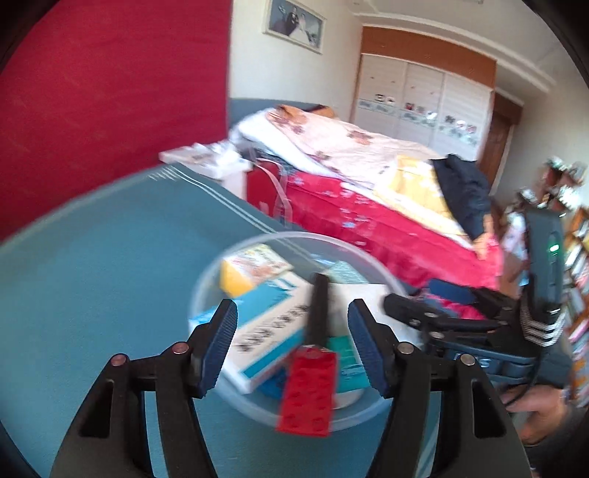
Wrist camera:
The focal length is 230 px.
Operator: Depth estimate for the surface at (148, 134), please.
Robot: Approximately 96.0 cm
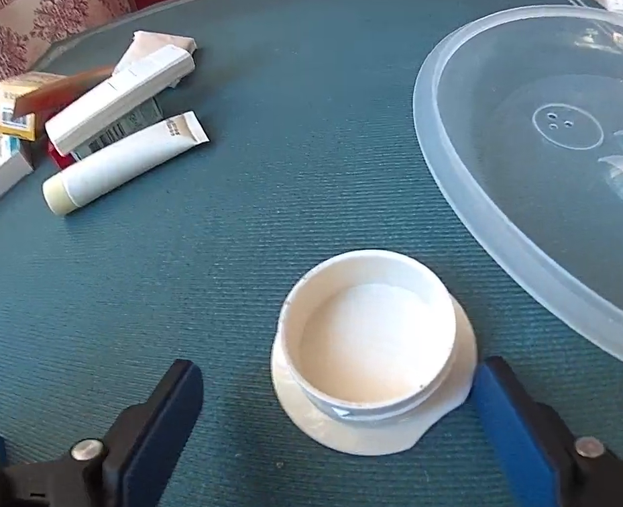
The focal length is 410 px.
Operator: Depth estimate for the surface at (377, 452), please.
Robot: Approximately 10.8 cm
